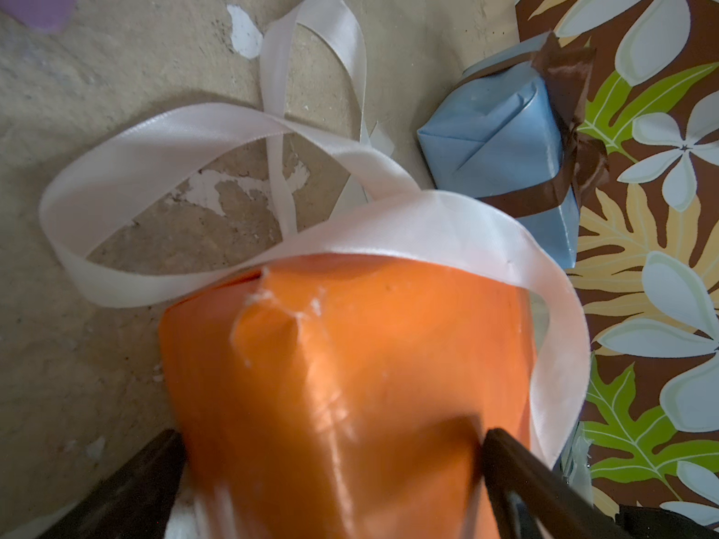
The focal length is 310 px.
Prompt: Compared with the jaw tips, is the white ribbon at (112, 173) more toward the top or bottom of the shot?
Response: The white ribbon at (112, 173) is closer to the top edge than the jaw tips.

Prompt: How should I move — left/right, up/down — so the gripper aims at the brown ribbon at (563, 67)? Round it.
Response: Just 14 centimetres right and 11 centimetres up.

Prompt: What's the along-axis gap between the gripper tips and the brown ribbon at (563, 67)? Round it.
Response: Looks like 16 centimetres.

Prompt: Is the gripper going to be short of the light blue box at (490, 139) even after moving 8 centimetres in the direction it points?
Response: yes

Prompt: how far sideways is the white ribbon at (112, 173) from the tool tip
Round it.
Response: Estimate: 7 centimetres left.

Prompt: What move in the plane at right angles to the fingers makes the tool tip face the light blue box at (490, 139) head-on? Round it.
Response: The offset is 10 centimetres right and 7 centimetres up.

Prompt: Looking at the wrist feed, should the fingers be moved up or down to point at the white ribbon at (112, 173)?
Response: Should be up.

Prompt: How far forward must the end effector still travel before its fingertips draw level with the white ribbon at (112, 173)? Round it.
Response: Roughly 4 centimetres.

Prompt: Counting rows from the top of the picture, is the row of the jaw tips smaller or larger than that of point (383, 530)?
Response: The row number is smaller for the jaw tips.

